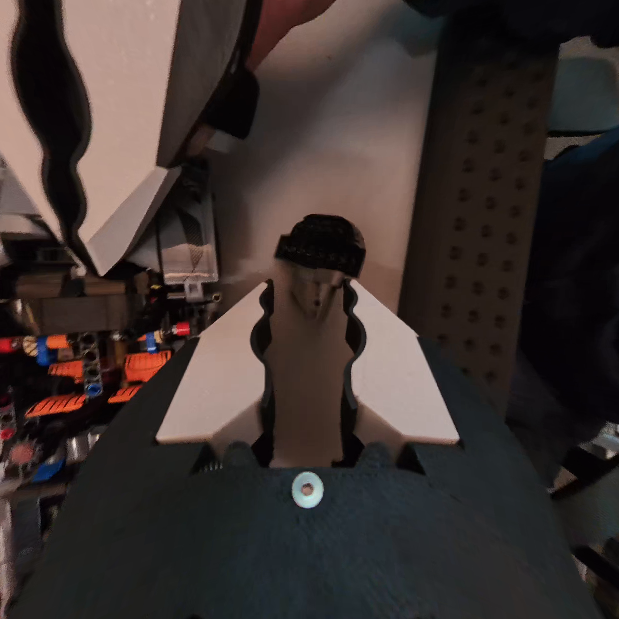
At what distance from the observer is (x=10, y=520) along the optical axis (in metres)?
0.091

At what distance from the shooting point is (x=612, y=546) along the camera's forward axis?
3.903 ft

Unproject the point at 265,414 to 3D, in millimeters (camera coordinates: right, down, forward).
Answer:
(-12, 29, 72)

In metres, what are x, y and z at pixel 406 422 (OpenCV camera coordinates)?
(0.024, 0.028, 0.065)

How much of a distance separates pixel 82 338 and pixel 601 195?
403 millimetres

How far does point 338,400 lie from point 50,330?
16.7cm

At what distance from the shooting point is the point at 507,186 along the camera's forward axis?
19.7 cm

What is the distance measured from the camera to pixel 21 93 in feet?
0.241

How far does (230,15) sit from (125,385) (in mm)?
158

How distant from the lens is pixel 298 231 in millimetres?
159

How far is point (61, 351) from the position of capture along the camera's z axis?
129mm

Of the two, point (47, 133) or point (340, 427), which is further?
point (340, 427)

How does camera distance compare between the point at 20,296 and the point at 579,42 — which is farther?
the point at 579,42

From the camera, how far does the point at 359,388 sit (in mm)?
74

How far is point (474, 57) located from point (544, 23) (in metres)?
0.046

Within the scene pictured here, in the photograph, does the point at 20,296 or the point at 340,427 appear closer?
the point at 20,296

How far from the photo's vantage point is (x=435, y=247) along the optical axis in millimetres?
189

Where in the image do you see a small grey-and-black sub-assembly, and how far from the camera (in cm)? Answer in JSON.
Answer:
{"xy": [318, 254], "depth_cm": 14.8}
